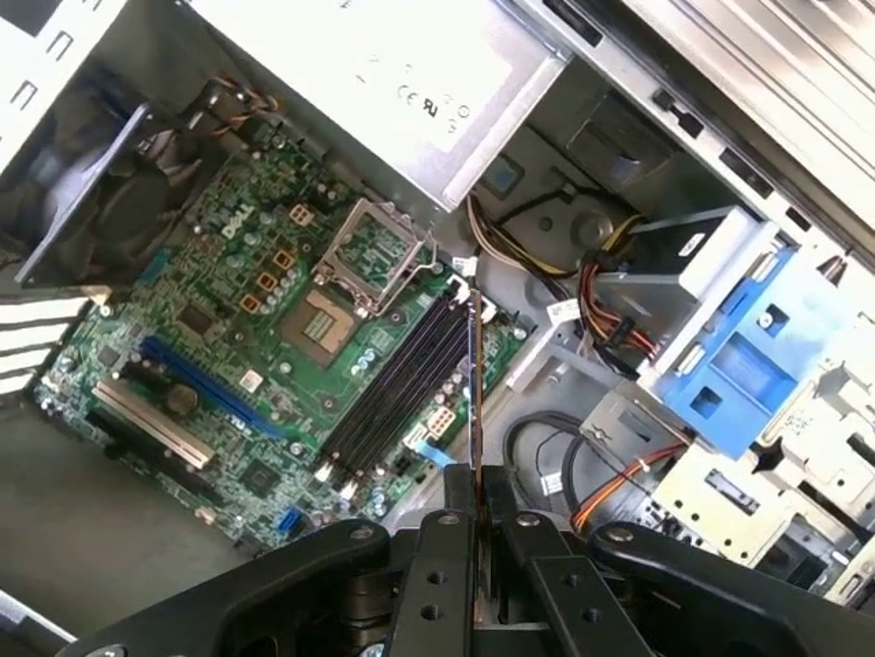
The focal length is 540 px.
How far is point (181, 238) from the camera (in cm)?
35.4
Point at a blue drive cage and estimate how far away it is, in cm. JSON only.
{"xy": [770, 334], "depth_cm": 22.4}
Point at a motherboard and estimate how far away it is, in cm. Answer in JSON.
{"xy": [275, 375], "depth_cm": 36.9}
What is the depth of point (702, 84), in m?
0.205
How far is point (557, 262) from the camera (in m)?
0.378
